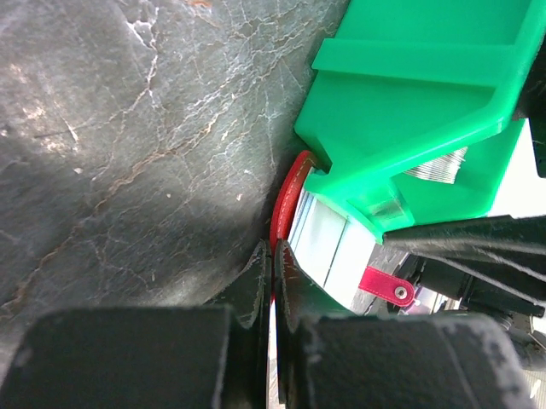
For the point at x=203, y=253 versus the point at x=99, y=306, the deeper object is the point at x=203, y=253.
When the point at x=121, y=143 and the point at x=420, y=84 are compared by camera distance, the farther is the point at x=420, y=84.
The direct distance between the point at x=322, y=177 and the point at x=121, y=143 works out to 3.1 inches.
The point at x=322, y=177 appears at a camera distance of 5.6 inches.
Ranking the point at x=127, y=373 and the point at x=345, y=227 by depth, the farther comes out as the point at x=345, y=227.
